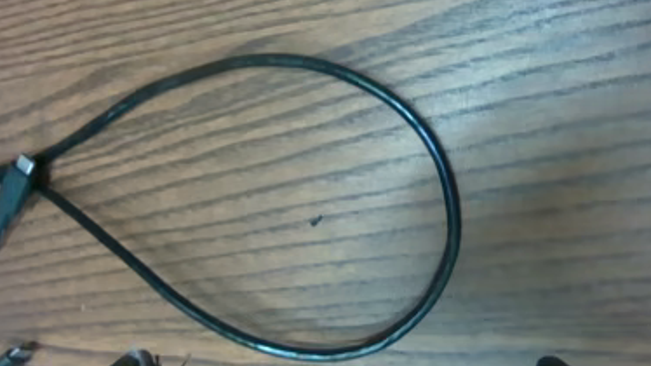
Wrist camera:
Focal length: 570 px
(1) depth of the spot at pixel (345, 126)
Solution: I'd estimate 215 mm.
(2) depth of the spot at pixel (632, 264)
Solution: I'd estimate 185 mm.
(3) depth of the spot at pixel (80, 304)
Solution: I'd estimate 267 mm.
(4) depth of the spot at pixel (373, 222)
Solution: I'd estimate 215 mm.
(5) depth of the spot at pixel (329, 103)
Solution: I'd estimate 216 mm.
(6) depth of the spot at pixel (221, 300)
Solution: I'd estimate 241 mm.
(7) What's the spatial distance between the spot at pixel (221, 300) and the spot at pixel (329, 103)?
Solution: It's about 95 mm.
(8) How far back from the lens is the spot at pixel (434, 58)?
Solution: 201 mm or so.
